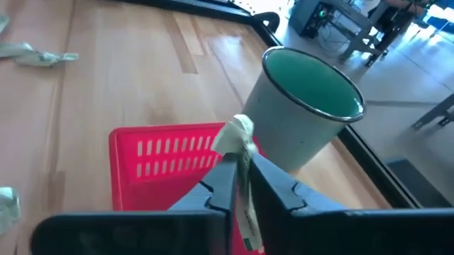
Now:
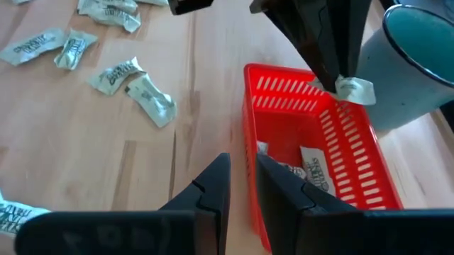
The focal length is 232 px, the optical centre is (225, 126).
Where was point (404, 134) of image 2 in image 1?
[314, 168]
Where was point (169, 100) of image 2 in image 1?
[10, 195]
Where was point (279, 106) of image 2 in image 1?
[175, 169]
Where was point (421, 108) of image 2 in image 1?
[320, 142]
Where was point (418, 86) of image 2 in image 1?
[309, 123]
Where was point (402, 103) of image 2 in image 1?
[301, 141]
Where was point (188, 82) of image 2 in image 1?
[46, 161]
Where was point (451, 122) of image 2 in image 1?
[347, 146]
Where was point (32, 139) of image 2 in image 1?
out of view
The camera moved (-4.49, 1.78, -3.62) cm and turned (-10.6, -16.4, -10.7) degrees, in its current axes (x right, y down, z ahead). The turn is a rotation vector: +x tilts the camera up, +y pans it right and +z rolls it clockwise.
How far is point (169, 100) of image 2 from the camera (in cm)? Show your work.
In image 1: (10, 195)
Lens distortion: small
Corrected for the turn = (10, 195) rotated by (10.6, 16.4, 10.7) degrees = (109, 115)
Disparity in x = 109 − 169 = -60 px
Pixels from centre = 109 − 225 = -116 px
Depth = (focal length × move right − pixels from centre × move ahead) / disparity = (232 × (-4.49) − (-116) × (-3.62)) / (-60) = (-1041.68 − 419.92) / (-60) = -1461.6 / (-60) = 24.4 cm
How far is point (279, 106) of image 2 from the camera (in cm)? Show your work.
In image 1: (175, 169)
Lens distortion: small
Corrected for the turn = (175, 169) rotated by (10.6, 16.4, 10.7) degrees = (239, 122)
Disparity in x = 239 − 279 = -40 px
Pixels from centre = 239 − 225 = 14 px
Depth = (focal length × move right − pixels from centre × move ahead) / disparity = (232 × (-4.49) − 14 × (-3.62)) / (-40) = (-1041.68 − (-50.68)) / (-40) = -991 / (-40) = 24.8 cm
